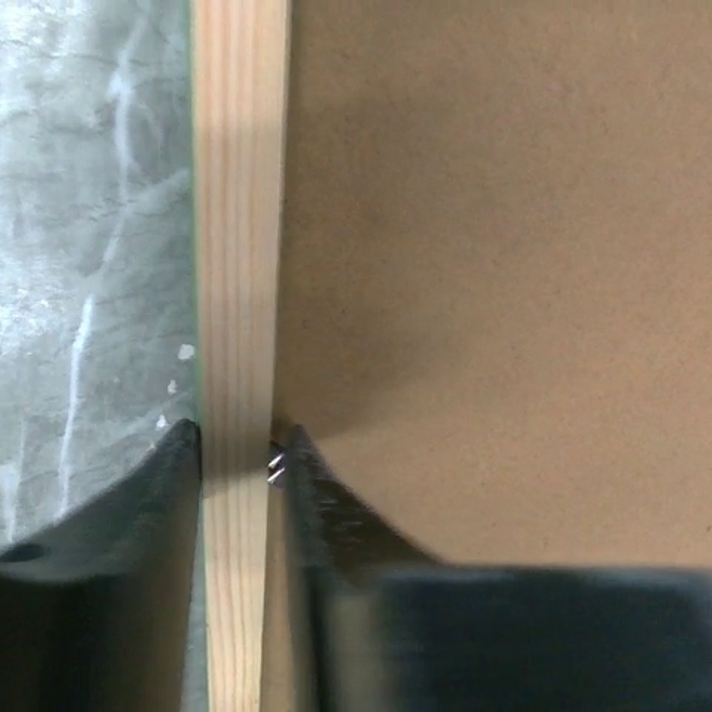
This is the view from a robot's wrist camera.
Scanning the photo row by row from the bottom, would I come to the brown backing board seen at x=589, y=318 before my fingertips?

No.

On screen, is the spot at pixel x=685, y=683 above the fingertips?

No.

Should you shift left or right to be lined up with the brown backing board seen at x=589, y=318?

right

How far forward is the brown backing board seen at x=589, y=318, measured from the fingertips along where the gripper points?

The brown backing board seen at x=589, y=318: 2.1 centimeters.

